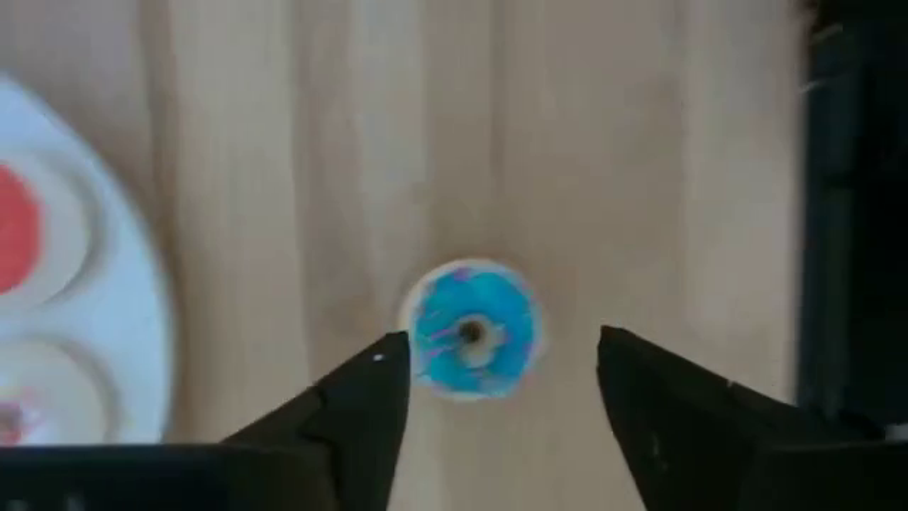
Q: To reach the tiny blue donut @ (471, 321), does the tiny red donut @ (20, 210) need to go left or right, judging by the image?
A: Right
Q: To put the tiny blue donut @ (471, 321) where the white plate @ (108, 314) is, should it go right or left in the photo?
A: Left
Q: To be placed on the tiny red donut @ (20, 210), does the tiny blue donut @ (471, 321) have to go down or up in the frame?
A: Up
